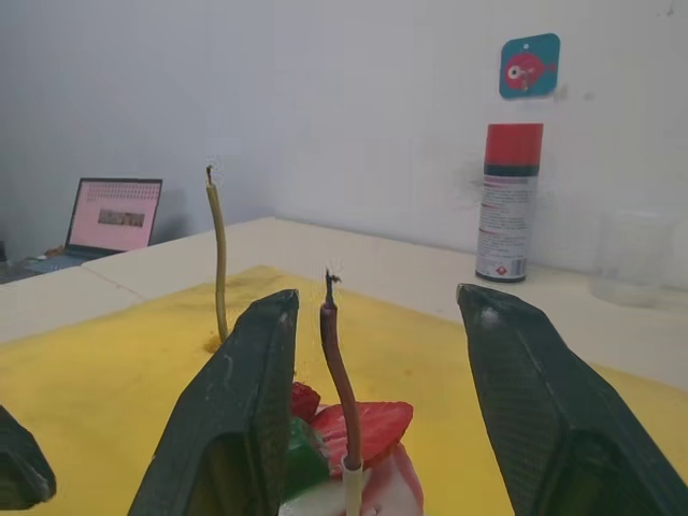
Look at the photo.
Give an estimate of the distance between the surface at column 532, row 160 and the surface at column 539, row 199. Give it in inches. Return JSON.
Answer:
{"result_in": 4.0}
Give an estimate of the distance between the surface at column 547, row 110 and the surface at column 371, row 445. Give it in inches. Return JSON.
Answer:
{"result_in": 21.2}
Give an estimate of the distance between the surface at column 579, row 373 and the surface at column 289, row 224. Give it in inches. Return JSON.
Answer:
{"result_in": 31.6}
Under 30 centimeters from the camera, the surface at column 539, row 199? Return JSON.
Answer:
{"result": false}
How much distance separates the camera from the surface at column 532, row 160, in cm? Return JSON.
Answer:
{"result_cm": 47.8}
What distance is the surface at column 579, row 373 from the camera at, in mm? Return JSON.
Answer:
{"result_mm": 65}
